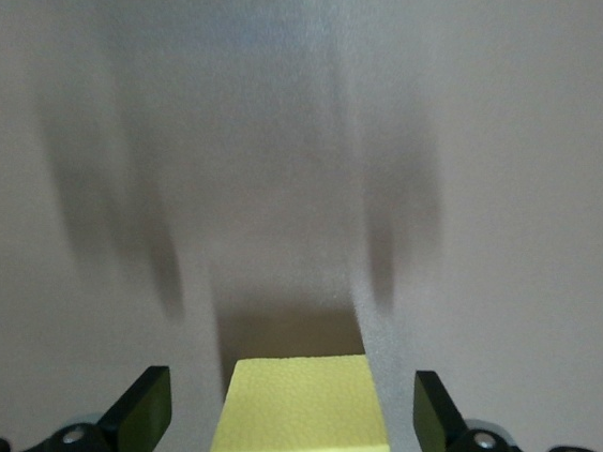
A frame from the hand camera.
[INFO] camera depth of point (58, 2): 16.1 cm
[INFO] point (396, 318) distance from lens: 18.6 cm
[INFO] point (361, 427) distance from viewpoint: 14.2 cm
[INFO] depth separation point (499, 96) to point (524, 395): 2.7 cm
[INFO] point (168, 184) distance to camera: 17.4 cm
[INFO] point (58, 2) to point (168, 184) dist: 7.7 cm
